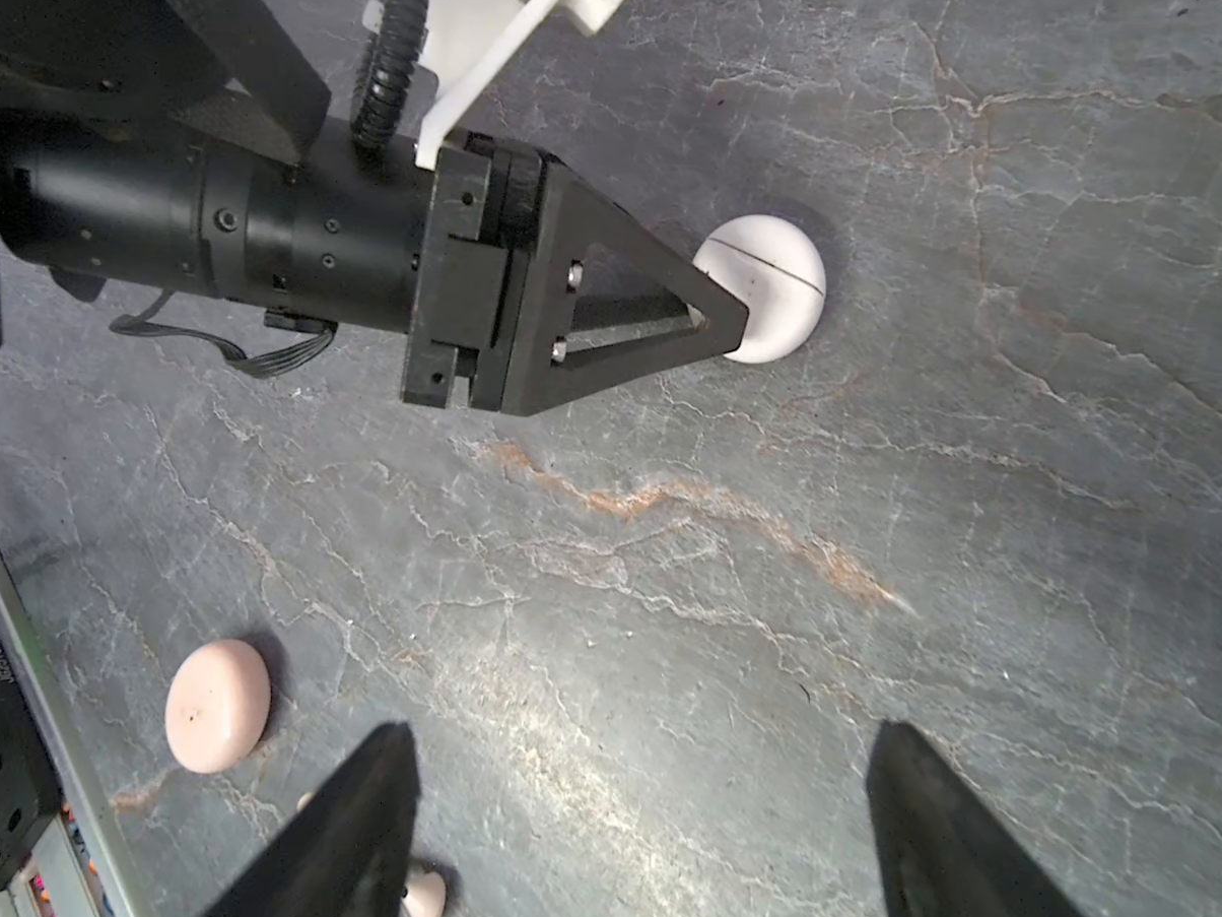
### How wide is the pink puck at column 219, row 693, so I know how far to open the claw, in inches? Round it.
2

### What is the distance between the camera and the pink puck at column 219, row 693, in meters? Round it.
0.29

